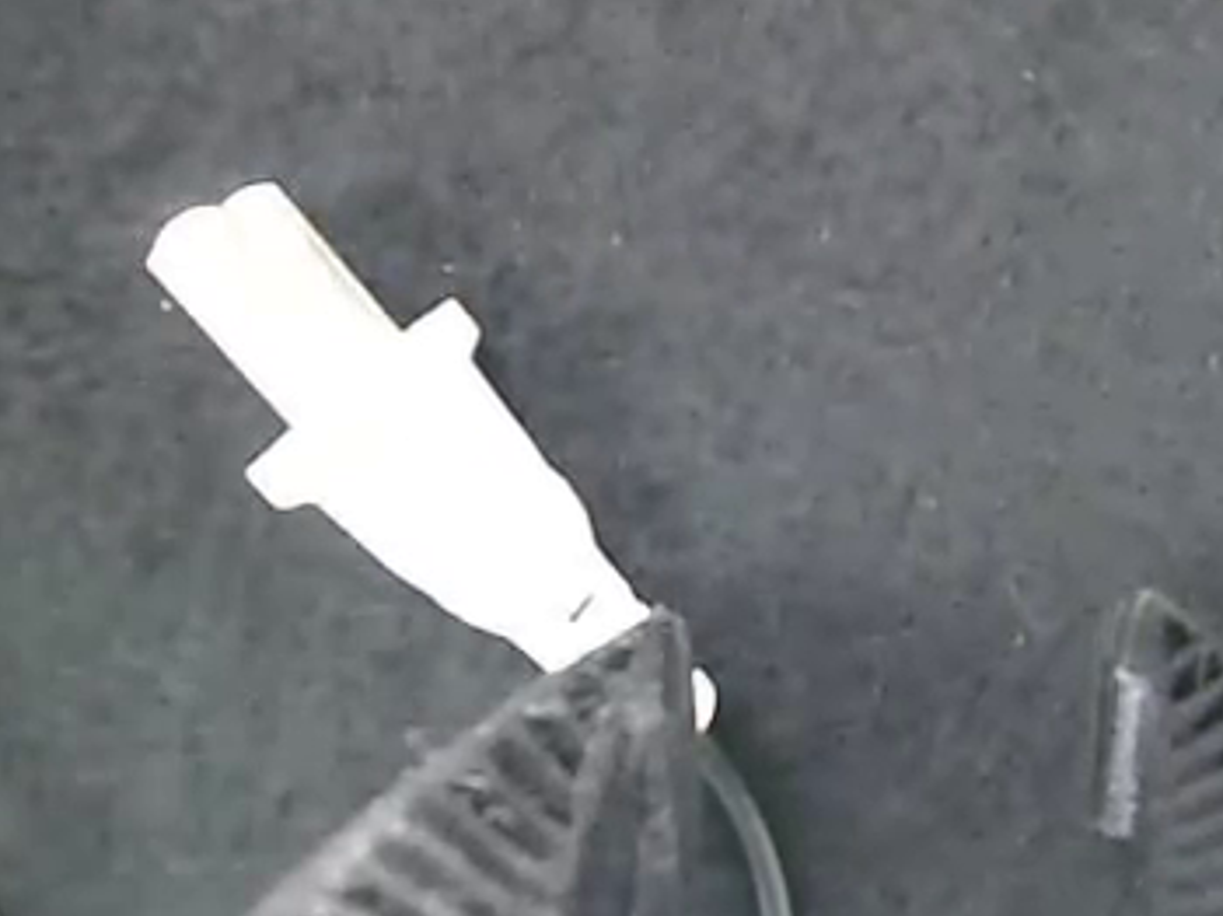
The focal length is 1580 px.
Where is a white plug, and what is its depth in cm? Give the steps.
Location: (396, 445)
Opposite edges: (237, 192), (505, 639)
Apparent size = sqrt((505 - 237)^2 + (639 - 192)^2) = 521 px
True size ≈ 4.1 cm
Depth = focal length * true size / apparent size = 1580 * 4.1 / 521 = 12.4 cm
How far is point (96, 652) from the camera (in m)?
0.126
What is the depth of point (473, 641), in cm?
12.9
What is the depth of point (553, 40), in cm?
12.8
